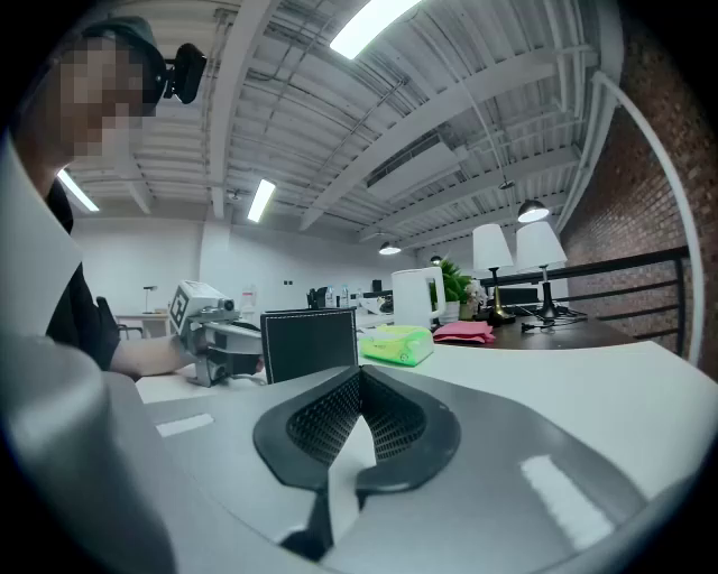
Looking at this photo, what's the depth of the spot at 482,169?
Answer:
Approximately 7.8 ft
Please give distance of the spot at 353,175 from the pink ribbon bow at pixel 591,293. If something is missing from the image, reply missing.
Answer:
missing
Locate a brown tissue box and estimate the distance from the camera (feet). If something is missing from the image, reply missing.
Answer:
missing
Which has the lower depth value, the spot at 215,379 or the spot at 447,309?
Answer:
The spot at 215,379
